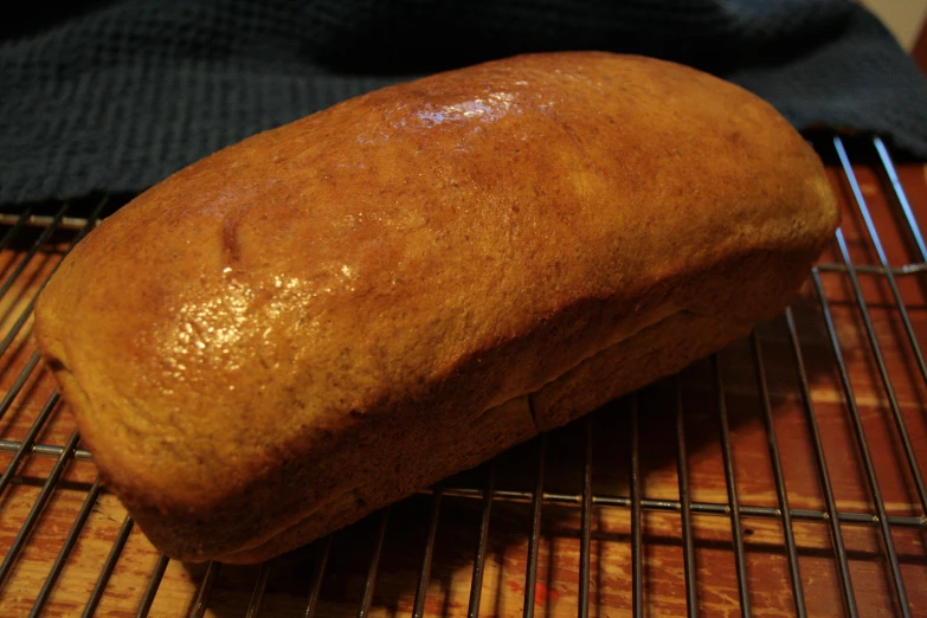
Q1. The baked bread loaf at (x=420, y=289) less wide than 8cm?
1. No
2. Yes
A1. 1. No

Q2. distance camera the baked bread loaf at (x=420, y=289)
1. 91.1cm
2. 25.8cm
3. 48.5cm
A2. 2. 25.8cm

